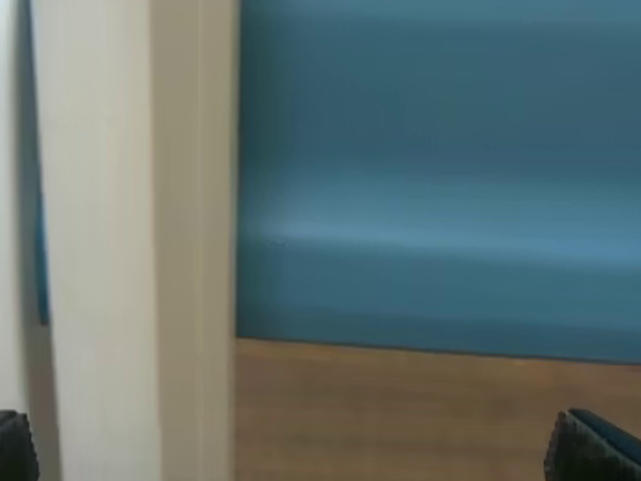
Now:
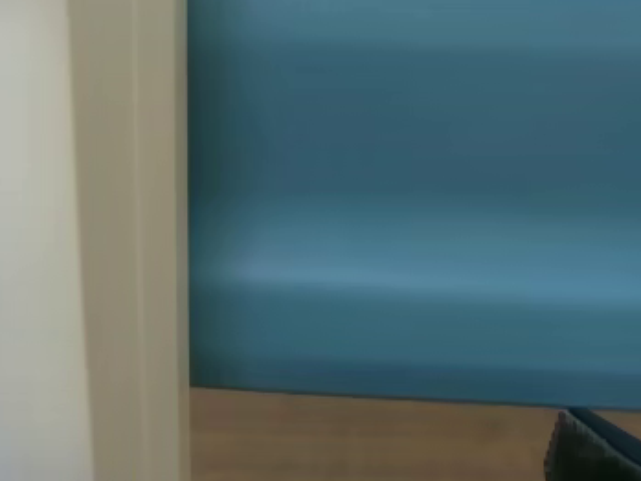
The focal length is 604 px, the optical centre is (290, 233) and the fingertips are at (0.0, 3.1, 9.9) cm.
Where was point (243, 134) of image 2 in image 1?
[288, 100]
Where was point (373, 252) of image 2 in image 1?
[402, 207]
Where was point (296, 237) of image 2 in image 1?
[333, 193]
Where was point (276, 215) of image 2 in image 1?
[316, 173]
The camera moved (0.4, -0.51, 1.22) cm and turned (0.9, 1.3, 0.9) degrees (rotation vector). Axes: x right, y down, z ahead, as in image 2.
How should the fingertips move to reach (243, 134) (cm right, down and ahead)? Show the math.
Same point in image 1: (288, 100)
Lens distortion: small
Corrected for the turn = (288, 100) rotated by (-0.9, -1.3, -0.9) degrees = (272, 110)
Disparity in x = 272 - 243 = 29 px
Pixels from centre = 272 - 290 = -18 px
Depth = (focal length * move right - pixels from centre * move ahead) / disparity = (604 * 0.4 - (-18) * 1.22) / 29 = (241.6 - (-21.96)) / 29 = 263.56 / 29 = 9.1 cm
Right of the camera = (x - centre x) * depth / focal length = (243 - 290) * 9.1 / 604 = -0.7 cm
Down from the camera = (y - centre y) * depth / focal length = (134 - 233) * 9.1 / 604 = -1.5 cm
From the fingertips = (right, down, depth) - fingertips = (-0.7, -1.5, 9.1) - (0.0, 3.1, 9.9) = (-0.7, -4.6, -0.8) cm
Between the fingers? no
